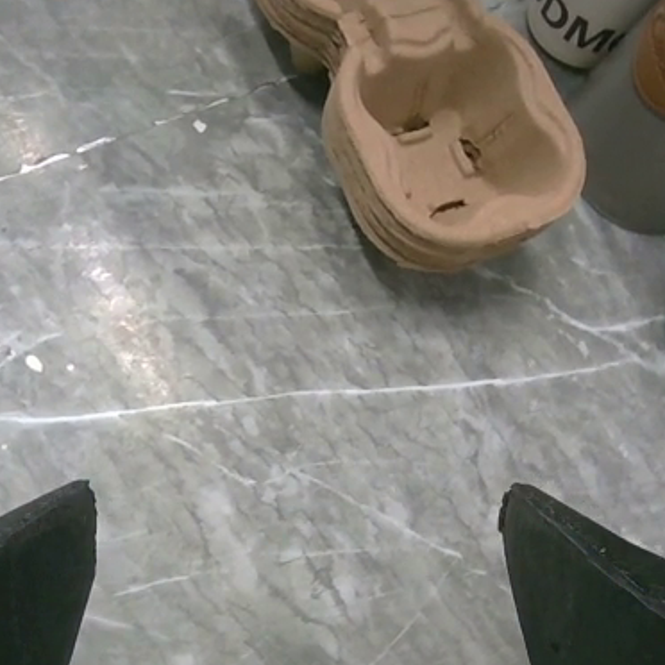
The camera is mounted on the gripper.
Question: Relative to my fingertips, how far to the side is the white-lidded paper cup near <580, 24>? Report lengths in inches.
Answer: 5.6 inches to the right, roughly.

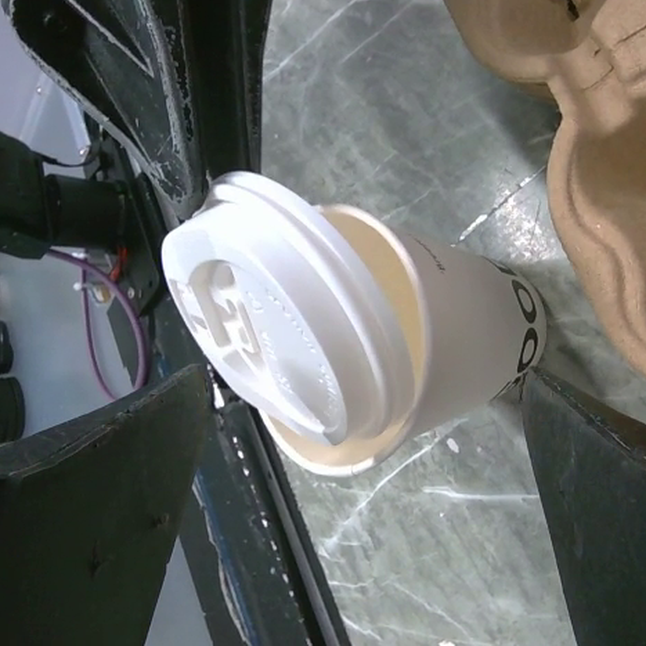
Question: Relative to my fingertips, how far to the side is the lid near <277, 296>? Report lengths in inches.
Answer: 0.8 inches to the left, roughly.

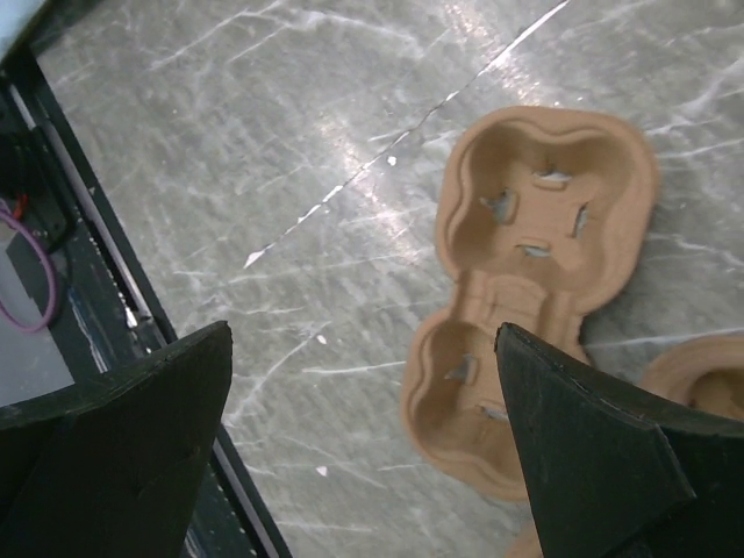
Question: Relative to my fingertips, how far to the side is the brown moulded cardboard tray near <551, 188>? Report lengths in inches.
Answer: 4.2 inches to the right, roughly.

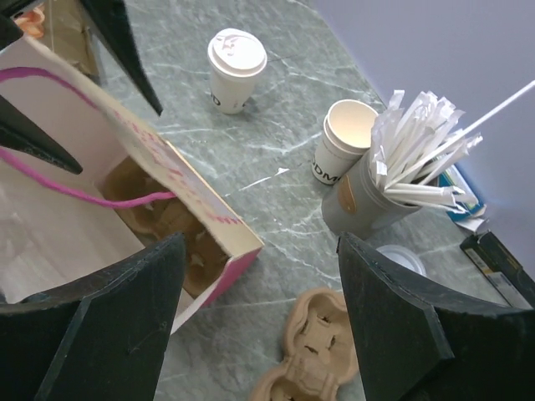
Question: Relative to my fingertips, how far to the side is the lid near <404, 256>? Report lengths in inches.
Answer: 8.4 inches to the right, roughly.

